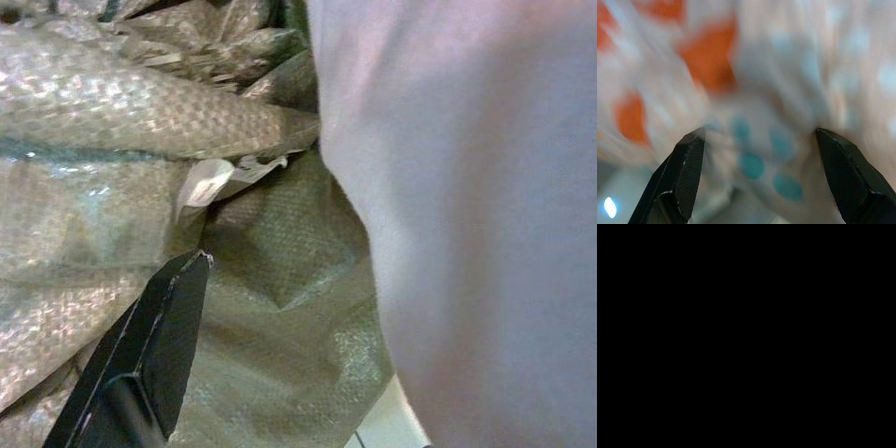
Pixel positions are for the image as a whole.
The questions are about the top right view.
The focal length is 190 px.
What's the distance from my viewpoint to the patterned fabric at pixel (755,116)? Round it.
Estimated at 4 in.

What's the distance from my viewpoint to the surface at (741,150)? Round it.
Estimated at 4 in.

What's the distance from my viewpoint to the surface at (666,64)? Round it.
Estimated at 4 in.

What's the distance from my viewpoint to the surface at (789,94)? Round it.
Estimated at 4 in.

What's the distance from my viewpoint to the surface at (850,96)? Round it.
Estimated at 4 in.

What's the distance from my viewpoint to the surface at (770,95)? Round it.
Estimated at 4 in.

